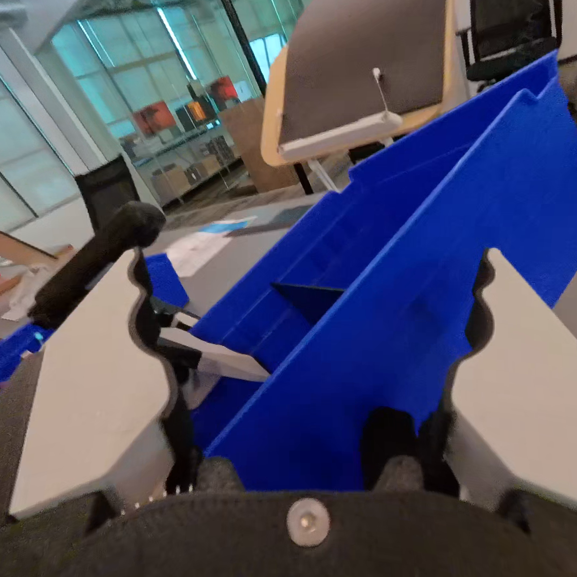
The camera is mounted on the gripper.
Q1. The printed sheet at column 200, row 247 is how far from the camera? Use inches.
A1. 38.1 in

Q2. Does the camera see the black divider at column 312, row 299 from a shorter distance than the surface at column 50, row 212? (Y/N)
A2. Y

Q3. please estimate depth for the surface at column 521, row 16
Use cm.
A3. 222.7 cm

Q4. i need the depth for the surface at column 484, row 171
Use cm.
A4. 15.9 cm

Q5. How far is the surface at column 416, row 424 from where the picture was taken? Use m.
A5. 0.148 m

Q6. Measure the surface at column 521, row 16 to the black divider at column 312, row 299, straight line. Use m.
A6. 3.088 m

